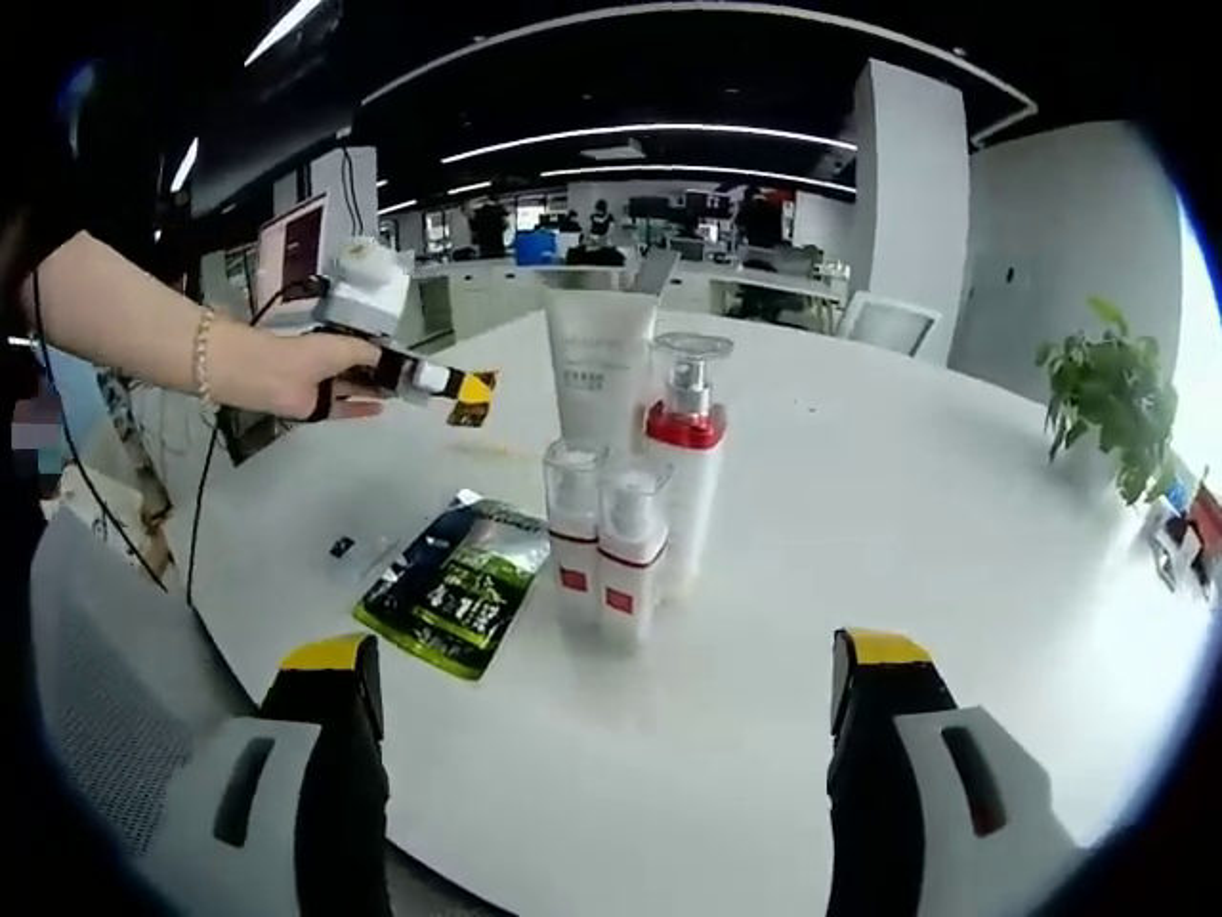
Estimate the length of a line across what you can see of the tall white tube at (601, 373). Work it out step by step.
Actual size ≈ 5.0 cm
Edge pixels: (554, 373), (646, 373)
Size in pixels = 646 - 554 = 92 px
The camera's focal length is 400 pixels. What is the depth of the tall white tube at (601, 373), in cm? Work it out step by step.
Distance from the camera = focal length · actual size / size in pixels = 400 · 5.0 / 92 = 21.7 cm
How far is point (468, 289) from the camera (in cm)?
273.8
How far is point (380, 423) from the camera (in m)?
0.50
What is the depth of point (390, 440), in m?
0.46
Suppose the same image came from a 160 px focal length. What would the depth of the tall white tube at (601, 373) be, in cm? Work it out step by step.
Distance from the camera = focal length · actual size / size in pixels = 160 · 5.0 / 92 = 8.7 cm
